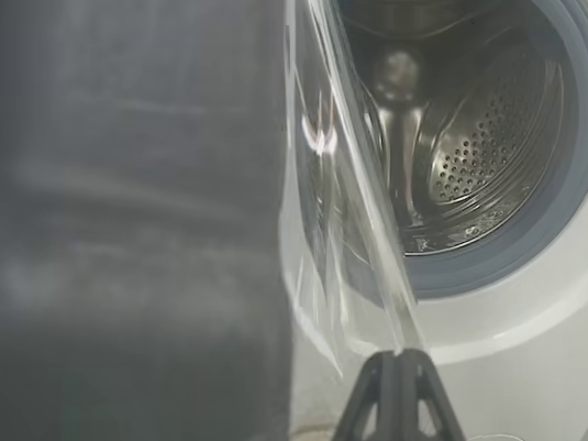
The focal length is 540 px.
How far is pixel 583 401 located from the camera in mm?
569

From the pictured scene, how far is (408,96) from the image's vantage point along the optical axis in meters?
0.749

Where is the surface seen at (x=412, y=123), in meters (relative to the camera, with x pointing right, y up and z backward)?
(0.164, 0.136, -0.766)

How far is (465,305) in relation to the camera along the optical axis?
0.549 meters

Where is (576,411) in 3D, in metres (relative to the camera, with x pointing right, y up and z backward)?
(0.324, -0.223, -0.576)

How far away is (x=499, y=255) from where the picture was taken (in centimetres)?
51.6

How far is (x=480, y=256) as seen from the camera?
527 mm

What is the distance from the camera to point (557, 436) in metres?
0.595

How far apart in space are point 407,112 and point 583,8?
357mm

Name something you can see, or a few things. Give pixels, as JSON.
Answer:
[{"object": "door", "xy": [41, 271]}]

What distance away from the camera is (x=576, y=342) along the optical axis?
53.2 cm

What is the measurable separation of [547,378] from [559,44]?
35.3cm

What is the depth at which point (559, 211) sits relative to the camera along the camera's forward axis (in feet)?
1.599
